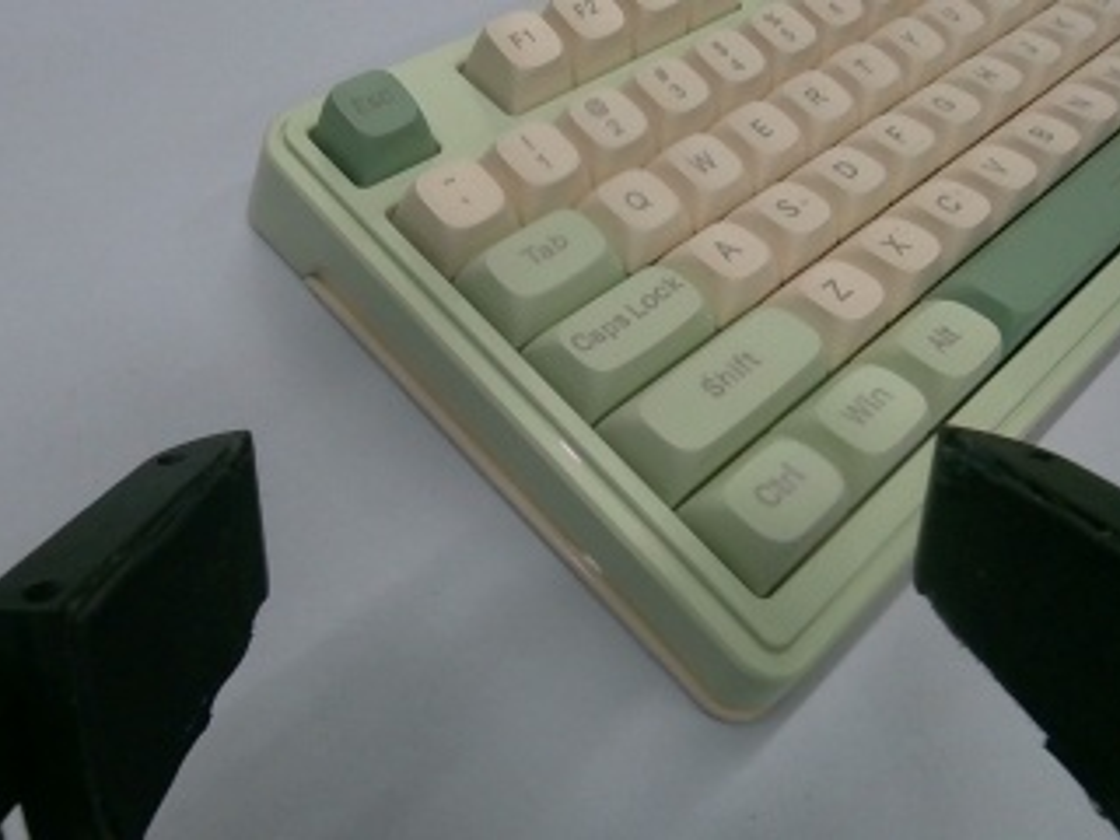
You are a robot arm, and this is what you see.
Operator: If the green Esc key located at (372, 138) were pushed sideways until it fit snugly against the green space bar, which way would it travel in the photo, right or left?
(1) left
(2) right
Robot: 2
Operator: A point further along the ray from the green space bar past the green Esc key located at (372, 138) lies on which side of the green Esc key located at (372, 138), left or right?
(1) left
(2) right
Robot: 1
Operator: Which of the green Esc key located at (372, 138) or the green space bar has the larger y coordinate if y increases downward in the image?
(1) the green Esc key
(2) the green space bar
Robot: 2
